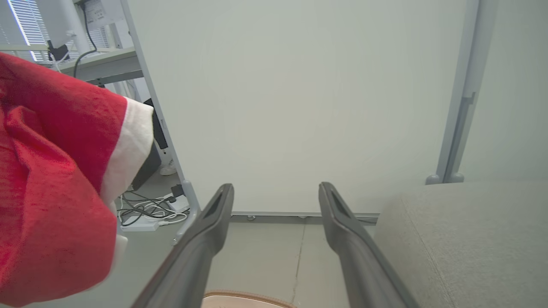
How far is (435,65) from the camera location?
22.51 inches

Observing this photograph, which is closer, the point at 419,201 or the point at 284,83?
the point at 419,201

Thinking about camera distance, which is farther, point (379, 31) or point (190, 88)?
point (190, 88)

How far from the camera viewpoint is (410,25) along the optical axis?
54.0 cm

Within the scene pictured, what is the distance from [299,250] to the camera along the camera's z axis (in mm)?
803

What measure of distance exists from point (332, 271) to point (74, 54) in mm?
1367

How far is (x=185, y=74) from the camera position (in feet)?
2.318

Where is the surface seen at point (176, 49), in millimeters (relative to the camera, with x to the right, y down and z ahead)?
(-321, -401, 675)

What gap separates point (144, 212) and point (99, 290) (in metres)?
0.458

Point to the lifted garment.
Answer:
(55,179)

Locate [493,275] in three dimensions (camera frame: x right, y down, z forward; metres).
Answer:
(0.278, 0.132, 0.252)

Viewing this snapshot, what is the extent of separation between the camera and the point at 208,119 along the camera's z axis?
0.767 metres

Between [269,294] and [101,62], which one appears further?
[101,62]

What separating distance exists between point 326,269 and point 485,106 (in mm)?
699

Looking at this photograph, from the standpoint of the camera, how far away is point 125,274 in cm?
79.3

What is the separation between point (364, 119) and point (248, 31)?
17.69 inches

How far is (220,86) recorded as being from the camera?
70.5 centimetres

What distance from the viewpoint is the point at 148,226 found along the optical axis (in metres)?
1.027
